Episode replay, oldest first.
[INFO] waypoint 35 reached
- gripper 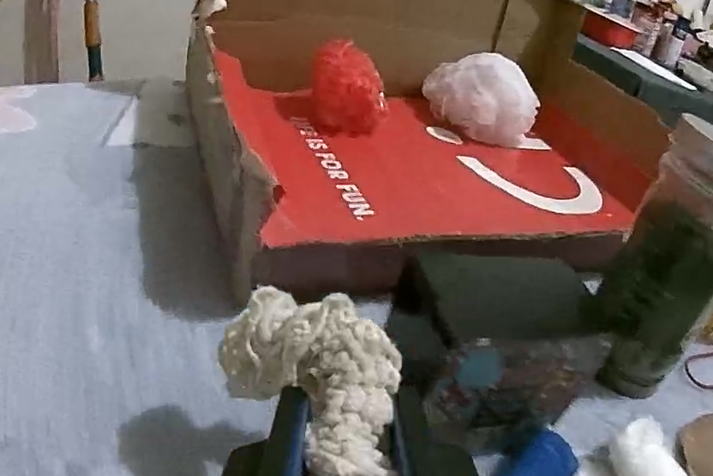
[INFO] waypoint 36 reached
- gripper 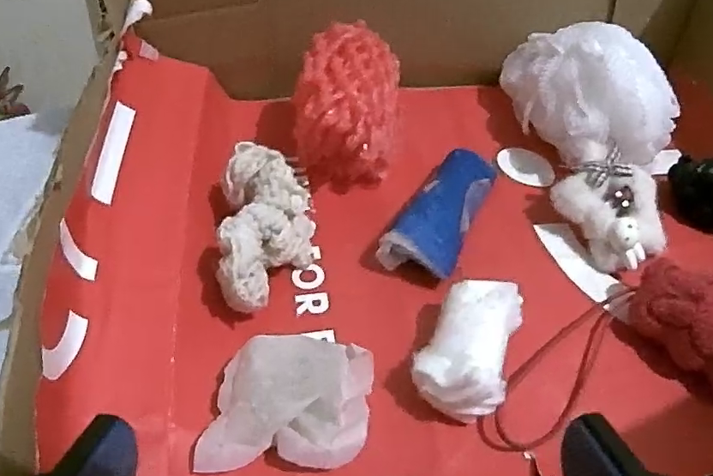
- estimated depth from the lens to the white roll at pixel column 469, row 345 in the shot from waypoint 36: 16.5 cm
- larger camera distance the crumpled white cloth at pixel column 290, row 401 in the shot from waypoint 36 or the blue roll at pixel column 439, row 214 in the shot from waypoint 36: the blue roll
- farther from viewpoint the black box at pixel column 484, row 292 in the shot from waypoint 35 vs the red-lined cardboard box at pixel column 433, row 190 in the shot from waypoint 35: the red-lined cardboard box
